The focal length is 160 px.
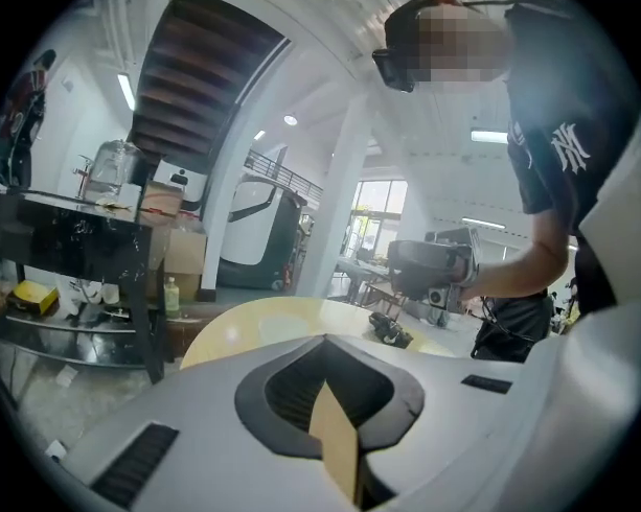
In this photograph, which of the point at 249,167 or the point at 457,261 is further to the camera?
the point at 249,167

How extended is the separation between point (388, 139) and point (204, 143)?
103.12 inches

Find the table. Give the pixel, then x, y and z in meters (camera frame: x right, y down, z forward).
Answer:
(253, 326), at (-0.137, 0.144, 0.296)

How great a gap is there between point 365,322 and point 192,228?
1.377 metres

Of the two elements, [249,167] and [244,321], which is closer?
[244,321]

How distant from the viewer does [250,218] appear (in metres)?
1.296

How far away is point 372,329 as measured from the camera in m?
0.403

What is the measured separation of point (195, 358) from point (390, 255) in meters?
0.307

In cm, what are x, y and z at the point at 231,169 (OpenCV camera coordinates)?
(-58.6, -56.3, 88.7)

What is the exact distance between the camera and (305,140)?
613.1 cm

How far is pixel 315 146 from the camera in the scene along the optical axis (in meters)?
6.486

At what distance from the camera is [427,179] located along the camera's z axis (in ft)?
9.320

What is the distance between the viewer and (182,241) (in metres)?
0.774

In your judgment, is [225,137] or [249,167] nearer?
[225,137]

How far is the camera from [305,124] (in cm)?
525.2

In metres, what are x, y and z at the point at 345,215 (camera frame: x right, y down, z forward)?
(0.233, -0.376, 1.432)

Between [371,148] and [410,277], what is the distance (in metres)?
6.890

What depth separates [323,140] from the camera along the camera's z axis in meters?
6.033
